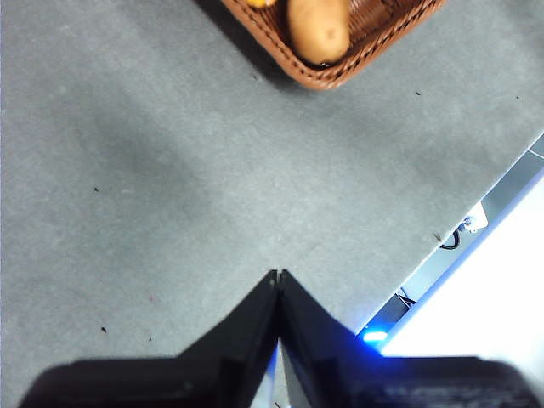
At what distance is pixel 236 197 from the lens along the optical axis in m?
0.368

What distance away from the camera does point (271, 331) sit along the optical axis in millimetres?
109

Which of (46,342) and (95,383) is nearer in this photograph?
(95,383)

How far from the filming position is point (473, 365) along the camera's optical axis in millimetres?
55

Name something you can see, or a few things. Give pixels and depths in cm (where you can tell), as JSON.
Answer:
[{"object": "bright floor", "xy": [443, 262]}, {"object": "tan potato", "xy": [319, 29], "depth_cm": 36.8}]

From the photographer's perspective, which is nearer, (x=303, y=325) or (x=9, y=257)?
(x=303, y=325)

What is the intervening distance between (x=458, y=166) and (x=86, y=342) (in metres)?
0.394

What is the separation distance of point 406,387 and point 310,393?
31 millimetres

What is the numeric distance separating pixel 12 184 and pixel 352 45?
36.0 centimetres

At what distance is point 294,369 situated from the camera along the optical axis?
9.5 centimetres

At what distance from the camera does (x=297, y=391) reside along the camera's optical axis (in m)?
0.094

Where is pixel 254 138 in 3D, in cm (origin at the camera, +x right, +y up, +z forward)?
(-2.4, 6.6, 38.7)

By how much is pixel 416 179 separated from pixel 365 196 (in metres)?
0.060

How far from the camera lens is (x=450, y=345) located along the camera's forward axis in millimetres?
360

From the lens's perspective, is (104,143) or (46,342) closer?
(46,342)

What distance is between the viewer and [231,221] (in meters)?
0.361

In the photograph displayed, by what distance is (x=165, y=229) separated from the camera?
35.0 centimetres

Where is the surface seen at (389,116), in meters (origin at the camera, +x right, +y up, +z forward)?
(0.120, 0.096, 0.418)
